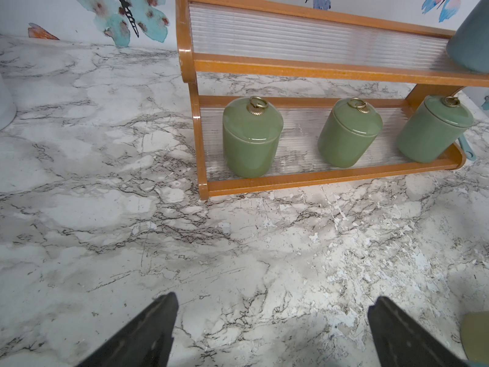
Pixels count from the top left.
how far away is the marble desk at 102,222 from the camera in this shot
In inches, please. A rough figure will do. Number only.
10
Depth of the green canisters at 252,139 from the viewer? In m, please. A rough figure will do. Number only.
0.23
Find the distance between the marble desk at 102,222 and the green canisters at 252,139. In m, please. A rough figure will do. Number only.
0.20
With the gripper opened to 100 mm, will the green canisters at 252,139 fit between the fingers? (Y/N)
Y
